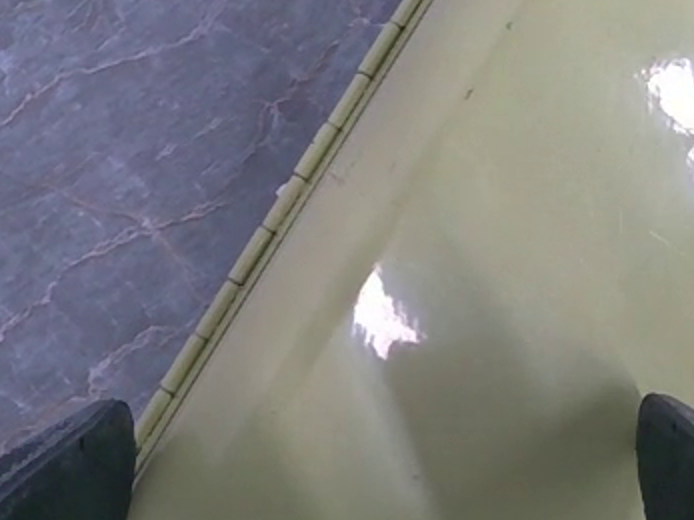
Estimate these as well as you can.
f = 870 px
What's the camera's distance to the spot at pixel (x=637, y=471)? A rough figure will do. 0.15 m
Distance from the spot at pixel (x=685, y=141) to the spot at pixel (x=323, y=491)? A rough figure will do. 0.08 m
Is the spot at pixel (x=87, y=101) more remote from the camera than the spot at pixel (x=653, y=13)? yes
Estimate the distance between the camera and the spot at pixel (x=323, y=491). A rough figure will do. 0.14 m
